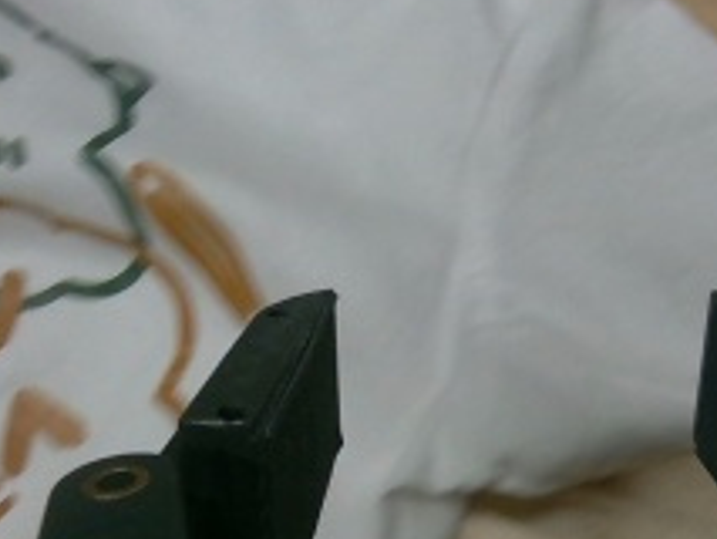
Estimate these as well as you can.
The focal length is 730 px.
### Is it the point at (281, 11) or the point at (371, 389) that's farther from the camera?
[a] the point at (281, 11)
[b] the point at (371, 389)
a

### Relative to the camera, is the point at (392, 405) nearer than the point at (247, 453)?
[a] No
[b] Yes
a

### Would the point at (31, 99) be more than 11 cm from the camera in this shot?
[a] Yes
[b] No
a

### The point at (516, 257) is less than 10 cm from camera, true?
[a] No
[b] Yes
a

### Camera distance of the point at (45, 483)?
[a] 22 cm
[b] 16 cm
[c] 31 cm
b

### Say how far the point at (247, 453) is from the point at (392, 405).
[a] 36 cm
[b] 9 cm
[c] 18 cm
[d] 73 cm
b

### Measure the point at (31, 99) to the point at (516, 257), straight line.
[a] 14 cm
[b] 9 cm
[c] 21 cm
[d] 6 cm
a

